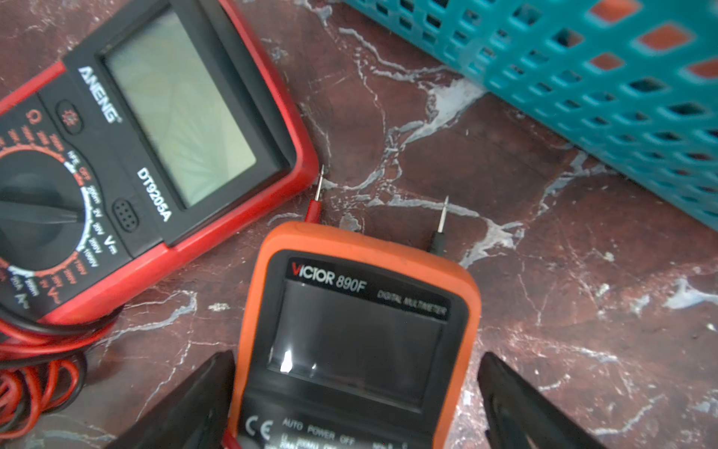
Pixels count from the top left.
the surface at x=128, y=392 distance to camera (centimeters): 14.0
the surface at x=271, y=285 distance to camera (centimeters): 8.5
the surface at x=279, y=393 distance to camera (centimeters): 8.7
